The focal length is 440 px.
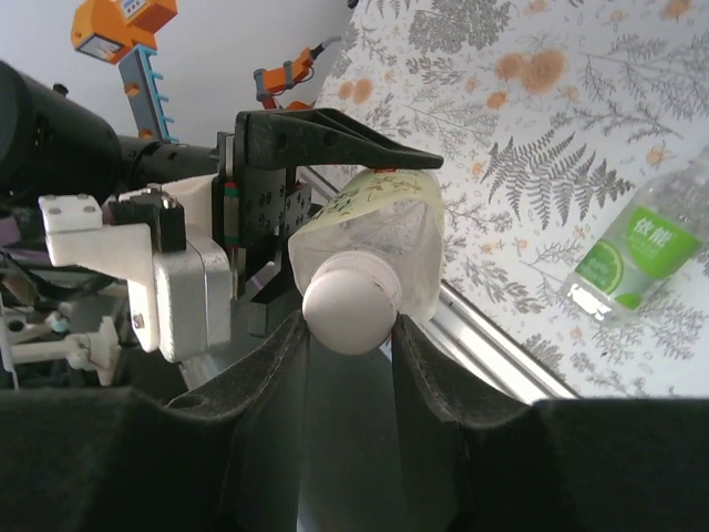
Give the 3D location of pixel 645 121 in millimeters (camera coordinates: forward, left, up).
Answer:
(396, -265, 131)

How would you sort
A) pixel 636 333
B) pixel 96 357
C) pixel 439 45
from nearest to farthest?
pixel 636 333 < pixel 439 45 < pixel 96 357

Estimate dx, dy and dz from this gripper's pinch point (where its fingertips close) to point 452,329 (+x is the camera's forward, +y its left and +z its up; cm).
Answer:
(37.5, -11.7, -5.9)

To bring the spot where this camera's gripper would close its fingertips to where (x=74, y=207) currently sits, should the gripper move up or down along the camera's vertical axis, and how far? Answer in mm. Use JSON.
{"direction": "up", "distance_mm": 36}

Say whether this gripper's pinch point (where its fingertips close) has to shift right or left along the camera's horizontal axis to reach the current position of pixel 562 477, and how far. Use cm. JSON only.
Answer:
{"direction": "right", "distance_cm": 1.6}

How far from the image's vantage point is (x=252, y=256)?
226mm

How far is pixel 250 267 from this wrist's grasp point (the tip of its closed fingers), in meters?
0.098

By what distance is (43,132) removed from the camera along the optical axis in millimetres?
174

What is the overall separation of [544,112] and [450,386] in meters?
0.457

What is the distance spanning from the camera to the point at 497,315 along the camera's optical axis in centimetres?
48.2

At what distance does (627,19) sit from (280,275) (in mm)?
423

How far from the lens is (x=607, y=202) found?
41.3 centimetres

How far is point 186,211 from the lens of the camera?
18.1 centimetres

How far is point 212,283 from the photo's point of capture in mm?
154

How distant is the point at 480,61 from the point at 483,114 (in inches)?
2.72

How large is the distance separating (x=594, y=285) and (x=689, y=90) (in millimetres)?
191

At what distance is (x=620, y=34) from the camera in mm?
417

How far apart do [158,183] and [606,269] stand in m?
0.340

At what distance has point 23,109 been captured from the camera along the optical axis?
0.163 m

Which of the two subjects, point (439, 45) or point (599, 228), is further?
point (439, 45)

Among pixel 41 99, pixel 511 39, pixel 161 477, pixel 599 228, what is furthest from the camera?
pixel 511 39

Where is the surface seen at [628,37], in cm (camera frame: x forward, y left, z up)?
(41.2, -26.0, 21.7)

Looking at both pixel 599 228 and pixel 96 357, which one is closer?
pixel 599 228

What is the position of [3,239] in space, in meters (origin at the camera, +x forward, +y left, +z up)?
(0.129, 0.105, 0.007)

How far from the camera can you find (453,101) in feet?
1.800

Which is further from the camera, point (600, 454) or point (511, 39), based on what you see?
point (511, 39)

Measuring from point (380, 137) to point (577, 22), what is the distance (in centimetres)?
33.7
